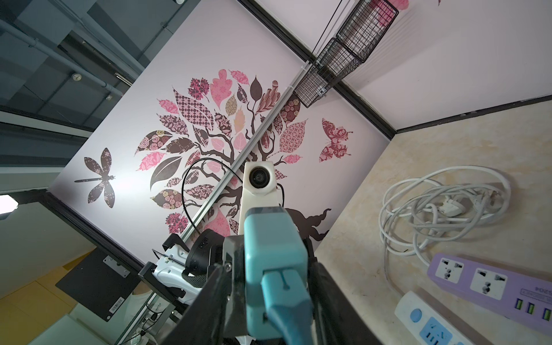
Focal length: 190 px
The up/down offset of the white power strip located at <428, 326> from the tool axis, in the gripper's own frame, is 257 mm down.
The up/down offset of the purple power strip located at <489, 286> from the tool axis, in the gripper's own frame, is 183 mm down.
The side offset from the fingertips to the purple power strip located at <489, 286> works out to 317 mm right.
Seen from the wrist camera, the white power strip located at <428, 326> is offset from the fingertips by 250 mm right.
Judging by eye, the white power strip located at <428, 326> is 298 mm from the camera.
Relative to the camera, the purple power strip located at <489, 286> sits at a depth of 275 mm.
